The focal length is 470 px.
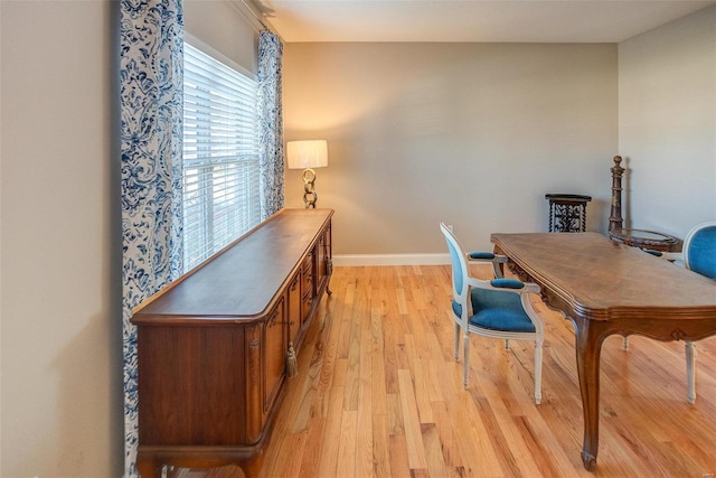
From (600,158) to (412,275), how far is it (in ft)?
8.66

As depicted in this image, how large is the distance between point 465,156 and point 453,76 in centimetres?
91

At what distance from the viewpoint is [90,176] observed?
1.61 metres

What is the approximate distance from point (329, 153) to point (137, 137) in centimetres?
383

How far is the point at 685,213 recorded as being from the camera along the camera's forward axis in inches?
177

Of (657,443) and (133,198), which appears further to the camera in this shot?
(657,443)

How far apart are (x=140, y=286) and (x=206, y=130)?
153 cm

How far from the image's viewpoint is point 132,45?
171 cm

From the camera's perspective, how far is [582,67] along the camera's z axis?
5.43 m

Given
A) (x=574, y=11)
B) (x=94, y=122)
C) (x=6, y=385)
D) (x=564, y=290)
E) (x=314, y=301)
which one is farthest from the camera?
(x=574, y=11)

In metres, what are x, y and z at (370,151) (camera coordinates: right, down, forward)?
(0.15, -1.01, 5.49)

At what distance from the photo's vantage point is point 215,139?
3197 mm

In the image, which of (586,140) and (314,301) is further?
(586,140)

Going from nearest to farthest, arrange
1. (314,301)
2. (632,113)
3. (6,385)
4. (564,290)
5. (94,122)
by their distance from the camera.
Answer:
(6,385), (94,122), (564,290), (314,301), (632,113)

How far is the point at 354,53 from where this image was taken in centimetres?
534

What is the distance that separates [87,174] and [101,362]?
26.1 inches

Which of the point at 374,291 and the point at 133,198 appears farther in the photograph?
the point at 374,291

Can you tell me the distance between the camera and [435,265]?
18.5 ft

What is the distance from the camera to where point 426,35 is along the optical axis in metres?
5.01

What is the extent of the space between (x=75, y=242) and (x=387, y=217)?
14.0 feet

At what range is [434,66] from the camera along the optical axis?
539 centimetres

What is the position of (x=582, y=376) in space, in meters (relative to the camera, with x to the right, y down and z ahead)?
(0.94, 0.58, 2.00)

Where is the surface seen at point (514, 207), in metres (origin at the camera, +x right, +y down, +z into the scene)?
(1.85, -0.37, 5.62)
